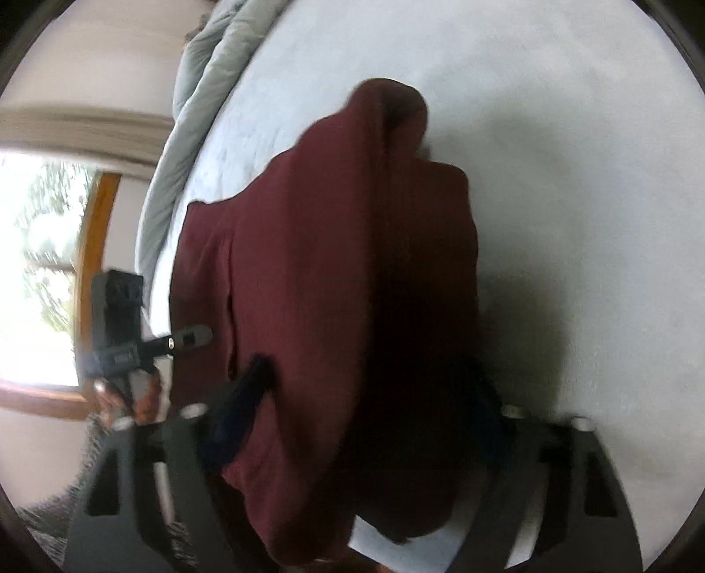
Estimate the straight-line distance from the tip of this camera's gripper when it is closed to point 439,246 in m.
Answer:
0.071

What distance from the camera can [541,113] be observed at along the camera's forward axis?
0.095 meters

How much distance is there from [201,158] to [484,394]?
86.6cm

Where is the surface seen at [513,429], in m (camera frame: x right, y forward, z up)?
(0.051, 0.068, -0.045)

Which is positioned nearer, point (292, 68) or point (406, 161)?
point (406, 161)

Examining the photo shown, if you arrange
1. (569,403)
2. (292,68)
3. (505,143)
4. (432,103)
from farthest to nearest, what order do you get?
(292,68) → (432,103) → (505,143) → (569,403)

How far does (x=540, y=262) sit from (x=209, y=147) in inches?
31.26

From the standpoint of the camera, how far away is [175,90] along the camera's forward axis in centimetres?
74.9

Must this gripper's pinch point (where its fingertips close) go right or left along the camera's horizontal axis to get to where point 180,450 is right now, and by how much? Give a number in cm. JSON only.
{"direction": "left", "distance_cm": 5.2}

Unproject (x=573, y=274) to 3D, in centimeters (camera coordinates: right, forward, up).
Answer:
(9.5, 9.0, 0.7)

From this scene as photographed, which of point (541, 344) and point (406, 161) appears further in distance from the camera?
point (406, 161)

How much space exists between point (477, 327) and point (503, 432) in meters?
0.061

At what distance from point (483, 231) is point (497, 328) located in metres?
0.047

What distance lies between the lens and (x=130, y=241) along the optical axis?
3.751ft

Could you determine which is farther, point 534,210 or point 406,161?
point 406,161

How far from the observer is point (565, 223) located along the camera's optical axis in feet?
0.303

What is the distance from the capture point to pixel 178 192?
0.741 metres

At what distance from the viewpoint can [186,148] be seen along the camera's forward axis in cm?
66.2

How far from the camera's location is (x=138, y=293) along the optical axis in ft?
0.867

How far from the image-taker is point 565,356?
9.0 cm

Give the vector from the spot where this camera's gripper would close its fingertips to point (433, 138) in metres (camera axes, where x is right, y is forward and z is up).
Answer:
(0.047, 0.013, 0.128)

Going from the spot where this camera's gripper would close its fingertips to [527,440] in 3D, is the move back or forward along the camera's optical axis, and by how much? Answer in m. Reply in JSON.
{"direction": "back", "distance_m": 0.069}

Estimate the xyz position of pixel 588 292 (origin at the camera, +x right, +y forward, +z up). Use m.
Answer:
(0.100, 0.084, -0.001)

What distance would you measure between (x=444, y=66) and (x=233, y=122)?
0.539 metres

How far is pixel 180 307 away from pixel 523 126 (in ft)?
1.071

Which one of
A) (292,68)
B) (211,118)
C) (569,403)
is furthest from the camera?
(211,118)

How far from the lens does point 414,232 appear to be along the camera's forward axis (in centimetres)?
12.7
